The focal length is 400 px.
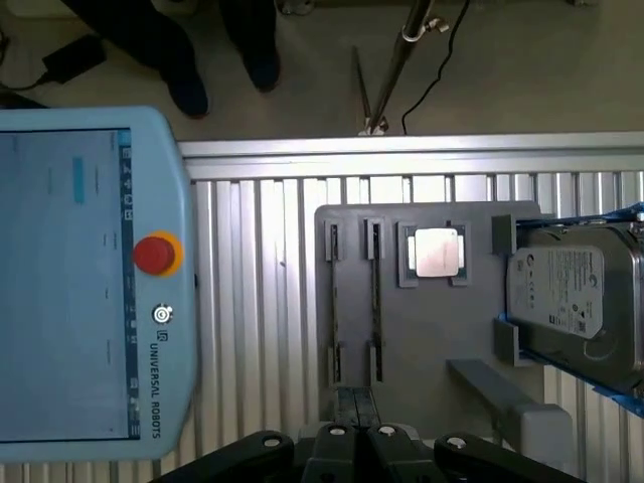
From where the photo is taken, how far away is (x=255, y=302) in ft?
1.209

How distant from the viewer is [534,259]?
310mm

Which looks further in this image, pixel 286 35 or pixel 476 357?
pixel 286 35

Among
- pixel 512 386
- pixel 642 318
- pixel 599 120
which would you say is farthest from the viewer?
pixel 599 120

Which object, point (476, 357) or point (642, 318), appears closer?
point (642, 318)

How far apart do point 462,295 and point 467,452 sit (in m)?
0.280

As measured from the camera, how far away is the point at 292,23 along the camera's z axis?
3.960 ft

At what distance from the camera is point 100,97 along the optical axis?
3.971ft

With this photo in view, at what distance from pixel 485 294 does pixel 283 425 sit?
0.223 meters

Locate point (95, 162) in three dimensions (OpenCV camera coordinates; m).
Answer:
(-0.189, -0.070, 0.327)

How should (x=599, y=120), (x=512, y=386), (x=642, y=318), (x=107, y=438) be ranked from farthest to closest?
1. (x=599, y=120)
2. (x=107, y=438)
3. (x=512, y=386)
4. (x=642, y=318)

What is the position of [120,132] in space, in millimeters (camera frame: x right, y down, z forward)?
(-167, -95, 327)

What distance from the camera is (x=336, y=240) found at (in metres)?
0.346

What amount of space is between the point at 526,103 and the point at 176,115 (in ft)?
3.514

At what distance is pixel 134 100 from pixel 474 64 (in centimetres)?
105.2

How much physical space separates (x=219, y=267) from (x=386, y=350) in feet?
0.564

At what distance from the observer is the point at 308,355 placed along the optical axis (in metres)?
0.371

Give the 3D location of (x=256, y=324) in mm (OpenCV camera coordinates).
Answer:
(-61, 73, 368)

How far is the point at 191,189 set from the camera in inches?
14.50

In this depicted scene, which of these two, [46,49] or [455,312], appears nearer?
[455,312]

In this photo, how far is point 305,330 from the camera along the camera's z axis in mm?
371

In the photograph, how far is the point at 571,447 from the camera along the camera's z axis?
22.1 centimetres

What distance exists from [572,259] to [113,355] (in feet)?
1.183
